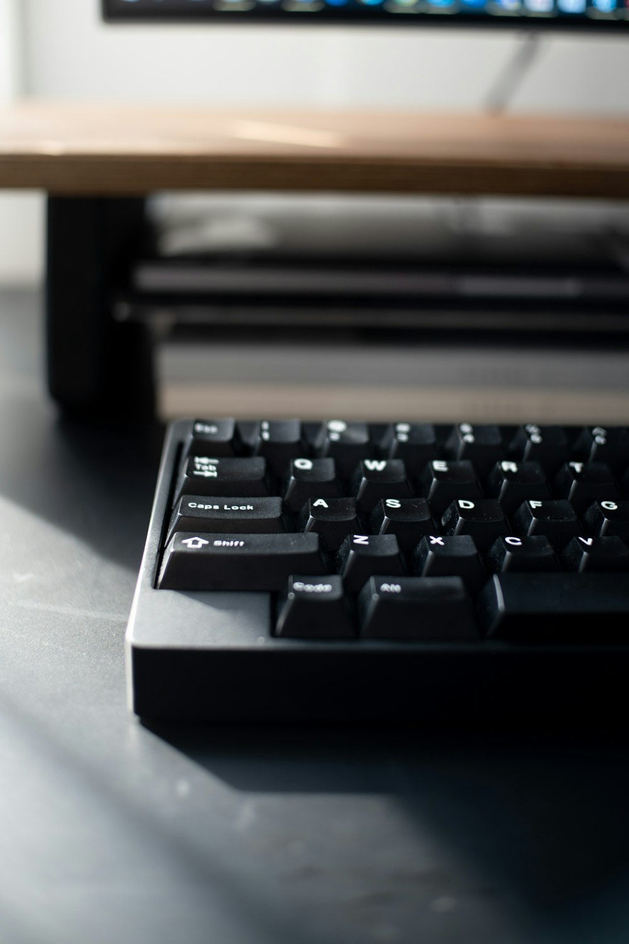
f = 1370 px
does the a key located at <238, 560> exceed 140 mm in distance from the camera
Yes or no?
Yes.
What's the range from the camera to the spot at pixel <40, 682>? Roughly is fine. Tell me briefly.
The z-distance from the camera to the spot at pixel <40, 682> is 350 mm.
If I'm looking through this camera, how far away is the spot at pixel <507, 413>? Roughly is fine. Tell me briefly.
The spot at pixel <507, 413> has a depth from the camera of 512 mm.
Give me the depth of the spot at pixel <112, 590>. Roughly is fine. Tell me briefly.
Along the camera's viewing axis, the spot at pixel <112, 590> is 393 mm out.
